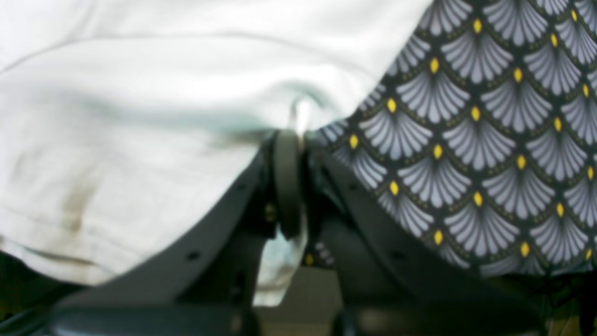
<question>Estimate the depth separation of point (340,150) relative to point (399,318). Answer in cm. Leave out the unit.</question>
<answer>7.6</answer>
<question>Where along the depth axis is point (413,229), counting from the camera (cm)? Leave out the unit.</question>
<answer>11.8</answer>
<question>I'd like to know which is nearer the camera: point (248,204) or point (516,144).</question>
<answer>point (248,204)</answer>
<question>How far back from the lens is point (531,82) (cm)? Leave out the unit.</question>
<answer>11.7</answer>
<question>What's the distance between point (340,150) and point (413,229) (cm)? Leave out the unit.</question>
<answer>5.0</answer>
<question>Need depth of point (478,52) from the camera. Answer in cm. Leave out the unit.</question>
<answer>11.6</answer>
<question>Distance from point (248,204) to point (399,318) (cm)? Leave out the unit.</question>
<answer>4.9</answer>
